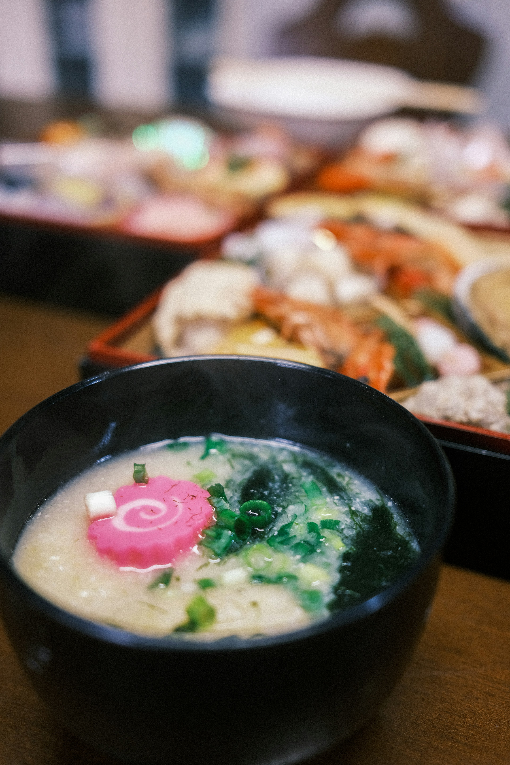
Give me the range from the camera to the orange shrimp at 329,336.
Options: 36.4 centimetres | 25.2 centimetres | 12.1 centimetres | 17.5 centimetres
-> 36.4 centimetres
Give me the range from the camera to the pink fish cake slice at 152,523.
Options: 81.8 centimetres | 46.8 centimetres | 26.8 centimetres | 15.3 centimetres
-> 26.8 centimetres
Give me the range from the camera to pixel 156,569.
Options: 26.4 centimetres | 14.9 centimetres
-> 26.4 centimetres
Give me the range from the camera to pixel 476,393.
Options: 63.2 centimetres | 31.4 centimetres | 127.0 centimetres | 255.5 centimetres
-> 31.4 centimetres
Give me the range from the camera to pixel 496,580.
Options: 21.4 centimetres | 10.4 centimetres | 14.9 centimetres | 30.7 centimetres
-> 30.7 centimetres
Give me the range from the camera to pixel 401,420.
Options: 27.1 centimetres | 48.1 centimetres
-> 27.1 centimetres
